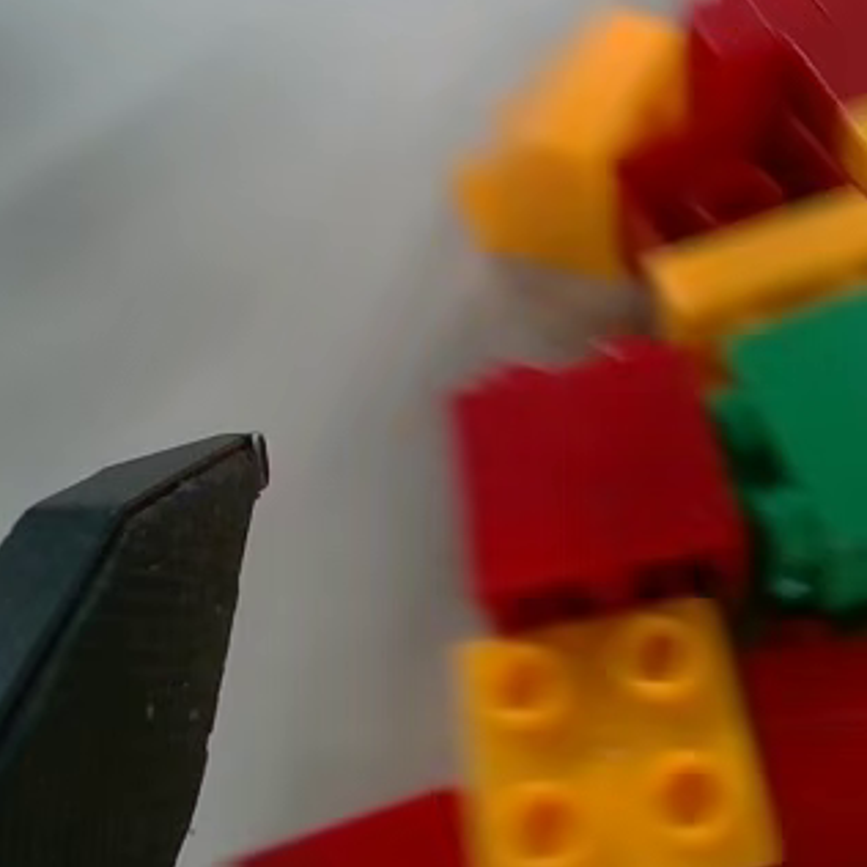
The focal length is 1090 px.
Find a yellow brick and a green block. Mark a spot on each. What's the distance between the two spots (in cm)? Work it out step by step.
Yellow brick: pixel (615, 788), depth ~ 11.4 cm
Green block: pixel (865, 407), depth ~ 12.3 cm
Offset across the image ~ 4.9 cm
Depth offset = 12.3 - 11.4 = 0.9 cm
Total distance = sqrt(offset across the image**2 + depth offset**2) = sqrt(4.9**2 + 0.9**2) = 5.0 cm
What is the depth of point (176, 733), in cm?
7.9
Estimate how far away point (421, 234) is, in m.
0.19
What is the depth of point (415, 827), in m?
0.12
